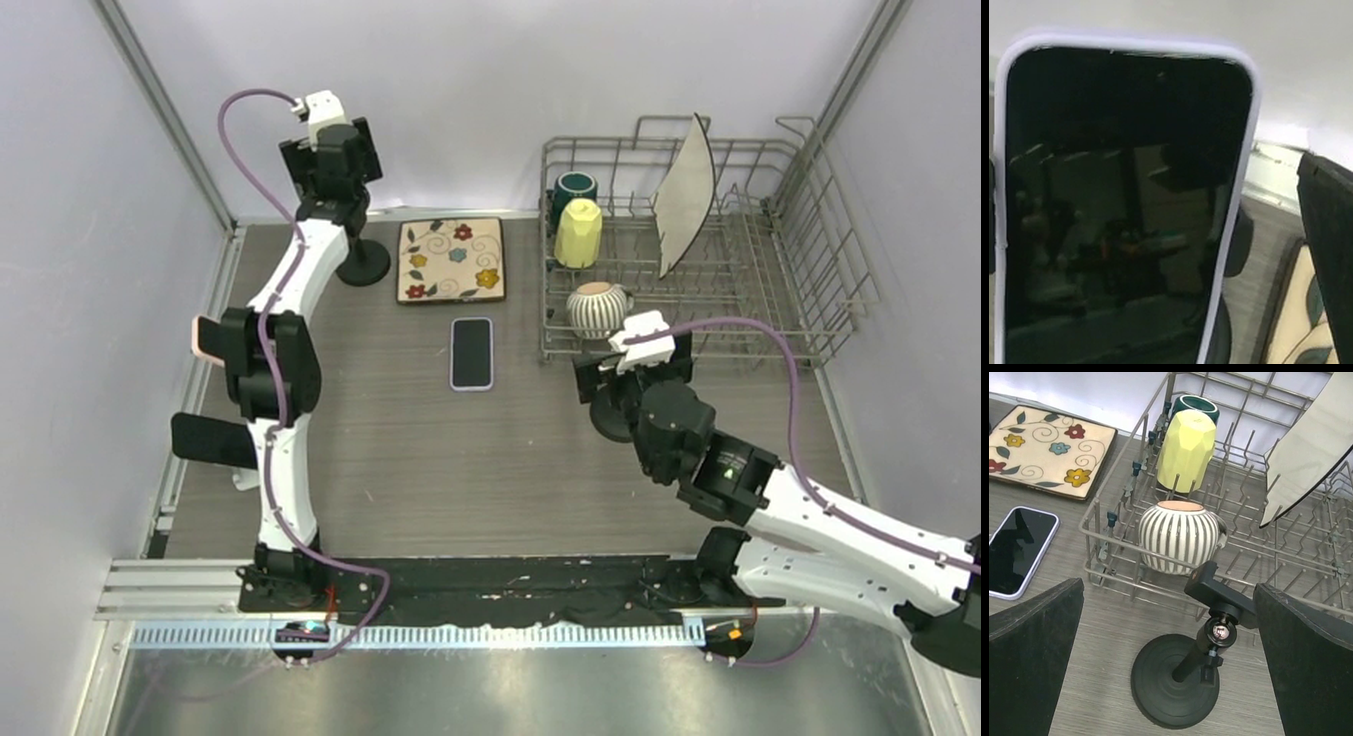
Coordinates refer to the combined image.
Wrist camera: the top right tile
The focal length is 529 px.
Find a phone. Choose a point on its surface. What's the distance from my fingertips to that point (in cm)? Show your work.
Where the fingertips would meet: at (1144, 169), depth ≈ 14.9 cm
Phone: at (1121, 228), depth ≈ 16.1 cm
Forward = object depth − fingertip depth = 16.1 − 14.9 = 1.2 cm
Right of the fingertips ≈ -0.7 cm
Down from the fingertips ≈ 2.0 cm
Straight-line distance = √(forward² + right² + down²) = √(1.2² + (-0.7)² + 2.0²) = 2.4 cm
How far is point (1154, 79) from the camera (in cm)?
14.1
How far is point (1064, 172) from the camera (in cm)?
15.0
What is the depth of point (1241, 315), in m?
0.347
